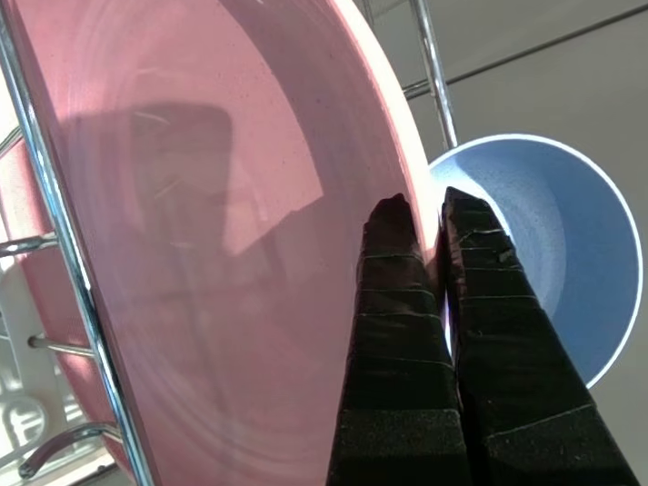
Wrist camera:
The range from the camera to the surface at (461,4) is 39 cm.
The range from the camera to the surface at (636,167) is 32 cm.
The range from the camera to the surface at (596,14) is 32 cm.
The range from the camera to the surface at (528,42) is 36 cm.
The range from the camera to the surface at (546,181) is 25 cm.
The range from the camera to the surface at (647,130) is 31 cm.
